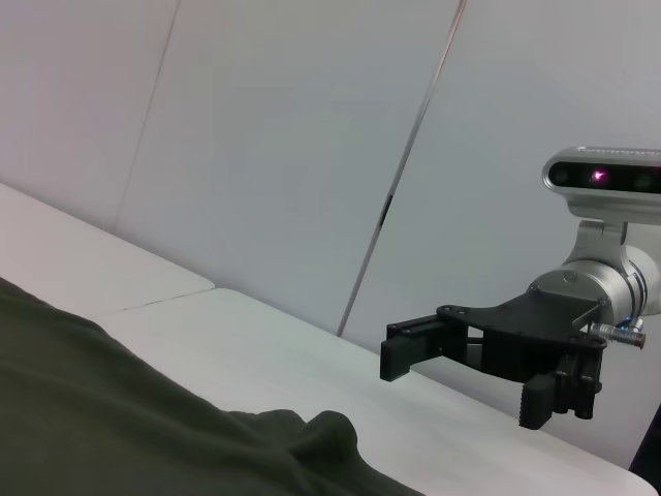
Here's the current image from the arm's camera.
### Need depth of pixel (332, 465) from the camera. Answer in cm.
~49.5 centimetres

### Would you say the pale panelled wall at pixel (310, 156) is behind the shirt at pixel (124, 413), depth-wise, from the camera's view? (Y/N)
Y

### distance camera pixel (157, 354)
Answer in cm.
~60.7 centimetres

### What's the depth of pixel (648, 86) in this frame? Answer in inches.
~29.0 inches

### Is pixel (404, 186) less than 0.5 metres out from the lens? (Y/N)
N

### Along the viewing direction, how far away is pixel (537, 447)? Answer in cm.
~72.1 centimetres

